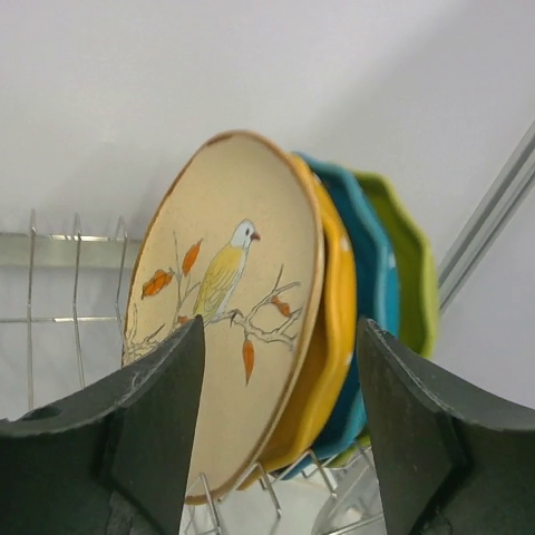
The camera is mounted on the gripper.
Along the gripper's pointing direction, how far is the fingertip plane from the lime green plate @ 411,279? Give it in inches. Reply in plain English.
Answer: Looking down the gripper's axis, the fingertips are behind the lime green plate @ 411,279 by 2.4 in.
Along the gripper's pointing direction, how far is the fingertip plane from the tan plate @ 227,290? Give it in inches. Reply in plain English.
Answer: Looking down the gripper's axis, the fingertips are behind the tan plate @ 227,290 by 2.4 in.
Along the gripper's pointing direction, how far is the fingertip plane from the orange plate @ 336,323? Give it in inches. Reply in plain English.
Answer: Looking down the gripper's axis, the fingertips are behind the orange plate @ 336,323 by 0.8 in.
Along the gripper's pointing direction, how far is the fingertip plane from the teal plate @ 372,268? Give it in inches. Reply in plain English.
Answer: Looking down the gripper's axis, the fingertips are behind the teal plate @ 372,268 by 2.2 in.
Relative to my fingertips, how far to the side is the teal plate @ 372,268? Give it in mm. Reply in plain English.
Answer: Laterally, the teal plate @ 372,268 lies away from the gripper tips by 44 mm to the right.
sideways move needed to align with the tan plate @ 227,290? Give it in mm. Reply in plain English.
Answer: Seen from the wrist camera, the tan plate @ 227,290 is offset from the fingertips by 29 mm to the left.
